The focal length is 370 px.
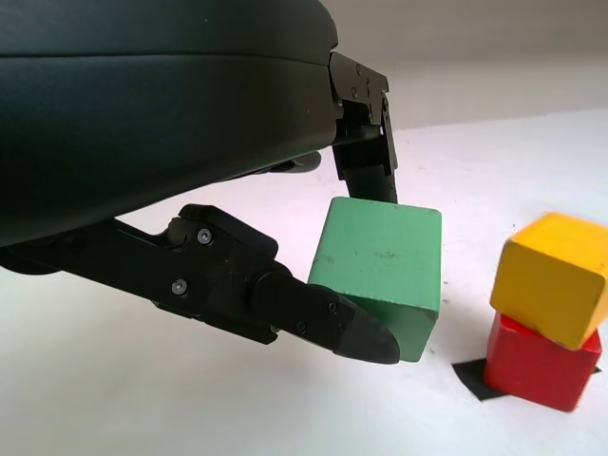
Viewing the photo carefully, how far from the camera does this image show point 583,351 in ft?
0.59

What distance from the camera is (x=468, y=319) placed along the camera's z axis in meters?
0.25

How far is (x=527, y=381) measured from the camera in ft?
0.66

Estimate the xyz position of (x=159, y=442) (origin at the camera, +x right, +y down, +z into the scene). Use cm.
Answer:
(-7.6, 11.5, 19.4)

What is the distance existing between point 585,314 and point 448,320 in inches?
3.56

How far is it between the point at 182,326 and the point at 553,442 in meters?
0.22

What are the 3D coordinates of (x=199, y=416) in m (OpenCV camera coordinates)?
(-0.057, 0.106, 0.204)

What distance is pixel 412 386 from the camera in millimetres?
214

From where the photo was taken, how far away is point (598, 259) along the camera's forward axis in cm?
16.6

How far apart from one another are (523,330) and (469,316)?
0.200 feet

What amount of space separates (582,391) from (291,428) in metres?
0.15

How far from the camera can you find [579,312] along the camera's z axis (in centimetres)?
16.9

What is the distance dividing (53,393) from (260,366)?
122 mm

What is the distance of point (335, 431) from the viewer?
193 millimetres

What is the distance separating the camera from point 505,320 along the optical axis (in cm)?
19.7

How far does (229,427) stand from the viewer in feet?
0.65

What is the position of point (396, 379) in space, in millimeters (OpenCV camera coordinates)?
(55, 91, 217)

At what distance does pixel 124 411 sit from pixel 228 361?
0.204 ft
